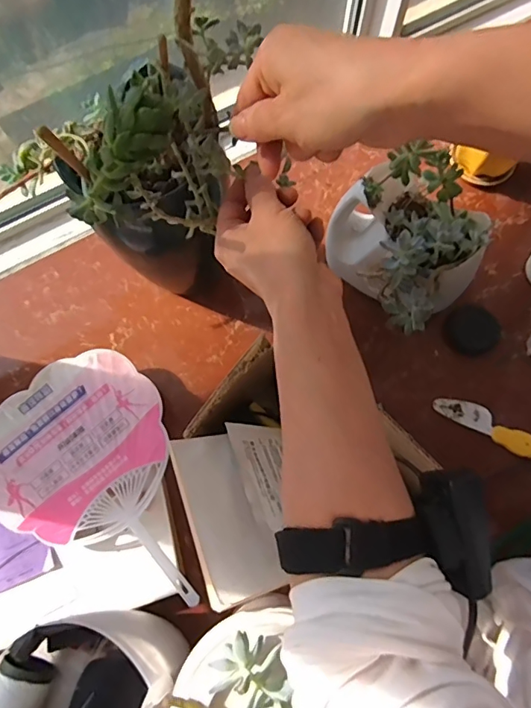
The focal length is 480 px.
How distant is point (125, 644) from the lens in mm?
363

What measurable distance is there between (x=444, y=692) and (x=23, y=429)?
1.565 ft

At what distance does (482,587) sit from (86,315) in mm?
520

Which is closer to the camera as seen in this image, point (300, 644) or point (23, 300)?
point (300, 644)

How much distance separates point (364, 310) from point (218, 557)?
36.2 cm

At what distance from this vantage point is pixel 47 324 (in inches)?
23.70

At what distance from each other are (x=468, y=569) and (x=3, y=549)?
0.49m

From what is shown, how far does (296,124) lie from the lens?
0.25m

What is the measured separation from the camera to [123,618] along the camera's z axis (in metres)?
0.41

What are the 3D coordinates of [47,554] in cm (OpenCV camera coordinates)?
(-24.2, 22.2, 52.7)

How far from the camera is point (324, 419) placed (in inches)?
10.71

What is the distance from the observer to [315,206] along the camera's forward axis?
653 mm

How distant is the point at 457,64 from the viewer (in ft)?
0.68

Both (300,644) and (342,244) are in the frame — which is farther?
(342,244)

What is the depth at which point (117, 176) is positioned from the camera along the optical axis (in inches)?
12.24

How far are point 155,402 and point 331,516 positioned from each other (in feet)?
1.08

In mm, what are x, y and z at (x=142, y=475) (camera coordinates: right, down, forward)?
(-135, 133, 523)

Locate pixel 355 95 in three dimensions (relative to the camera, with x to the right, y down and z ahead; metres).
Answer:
(0.044, -0.126, 0.231)

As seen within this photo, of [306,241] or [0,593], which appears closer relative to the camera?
[306,241]

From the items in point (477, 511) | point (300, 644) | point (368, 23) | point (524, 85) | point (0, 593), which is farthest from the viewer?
point (368, 23)

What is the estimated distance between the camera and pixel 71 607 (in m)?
0.52

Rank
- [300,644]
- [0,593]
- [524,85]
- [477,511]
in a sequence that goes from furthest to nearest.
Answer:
[0,593] → [477,511] → [300,644] → [524,85]

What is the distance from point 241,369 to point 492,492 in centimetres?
34.4
